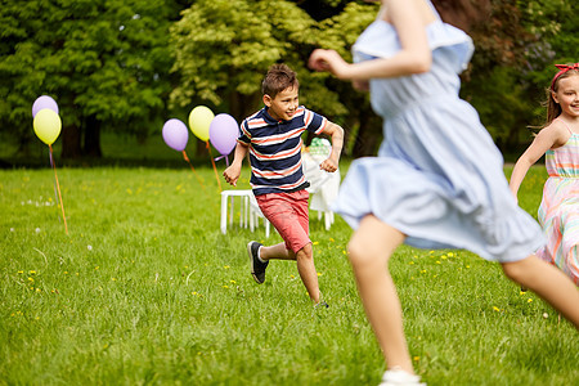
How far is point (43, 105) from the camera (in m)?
8.30
